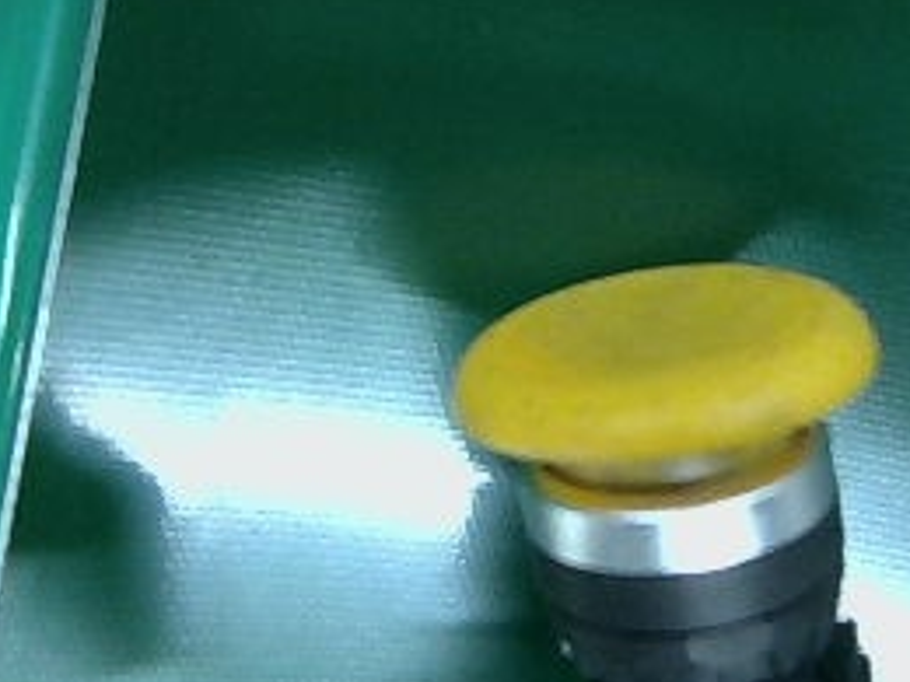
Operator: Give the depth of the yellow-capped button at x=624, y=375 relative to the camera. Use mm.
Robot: The depth is 151 mm.
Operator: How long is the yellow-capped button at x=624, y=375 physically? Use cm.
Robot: 4.1 cm, roughly.
